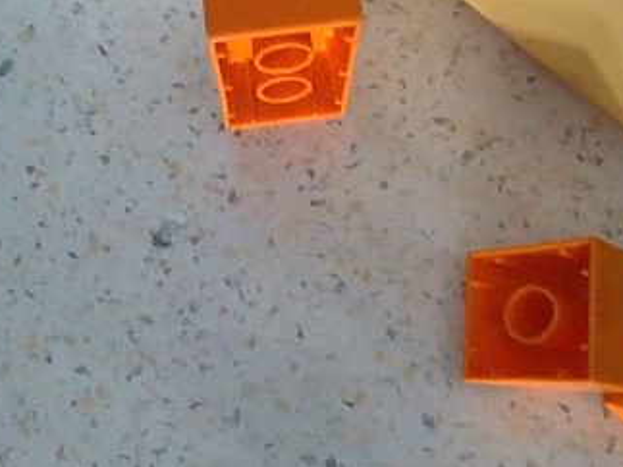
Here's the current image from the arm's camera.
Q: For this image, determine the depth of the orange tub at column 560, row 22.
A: 7.1 inches
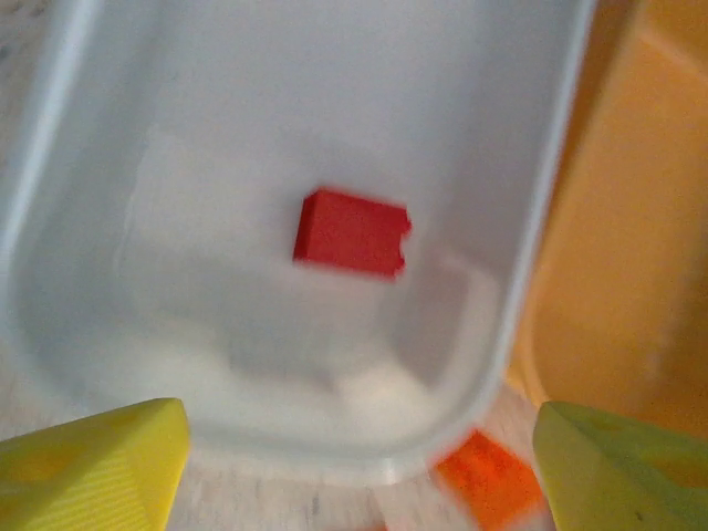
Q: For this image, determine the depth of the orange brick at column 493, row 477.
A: 7.1 inches
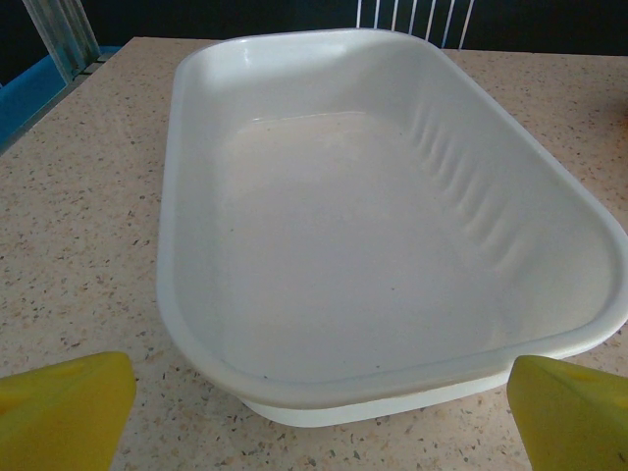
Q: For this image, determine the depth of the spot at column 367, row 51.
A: 10.5 inches
